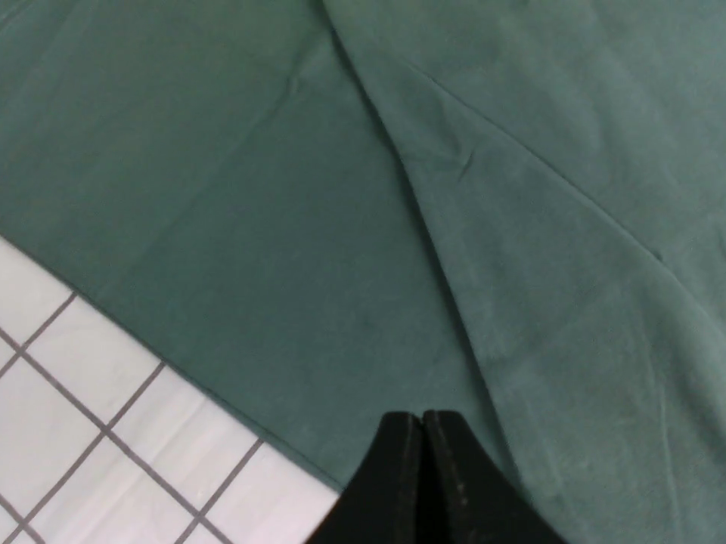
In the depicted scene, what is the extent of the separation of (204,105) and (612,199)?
0.554 ft

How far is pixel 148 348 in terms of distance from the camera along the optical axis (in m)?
0.259

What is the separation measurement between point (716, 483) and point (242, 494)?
0.156 meters

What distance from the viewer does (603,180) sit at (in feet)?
0.837

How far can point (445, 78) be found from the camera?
0.279 m

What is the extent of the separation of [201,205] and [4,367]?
0.311ft

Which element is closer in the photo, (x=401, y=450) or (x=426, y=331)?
(x=401, y=450)

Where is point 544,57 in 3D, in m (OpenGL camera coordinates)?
(0.074, 0.087, -0.277)

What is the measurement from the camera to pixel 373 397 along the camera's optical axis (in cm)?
24.0

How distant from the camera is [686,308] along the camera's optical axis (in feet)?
0.767

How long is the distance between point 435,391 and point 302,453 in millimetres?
51

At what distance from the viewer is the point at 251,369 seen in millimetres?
250

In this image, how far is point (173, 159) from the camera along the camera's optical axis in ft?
0.938

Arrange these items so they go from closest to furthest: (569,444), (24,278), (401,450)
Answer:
(401,450)
(569,444)
(24,278)

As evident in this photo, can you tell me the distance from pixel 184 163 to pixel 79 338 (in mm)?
80

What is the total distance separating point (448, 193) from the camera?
262mm

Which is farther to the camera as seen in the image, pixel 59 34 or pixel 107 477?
pixel 59 34

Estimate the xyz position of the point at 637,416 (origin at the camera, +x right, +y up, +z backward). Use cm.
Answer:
(9.1, -4.8, -22.4)

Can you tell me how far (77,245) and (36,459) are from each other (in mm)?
82

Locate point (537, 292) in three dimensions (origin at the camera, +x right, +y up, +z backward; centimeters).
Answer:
(6.3, -0.7, -24.3)

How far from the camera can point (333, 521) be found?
0.081 meters

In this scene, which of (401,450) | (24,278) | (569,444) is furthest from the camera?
(24,278)

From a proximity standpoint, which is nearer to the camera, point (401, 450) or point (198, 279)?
point (401, 450)
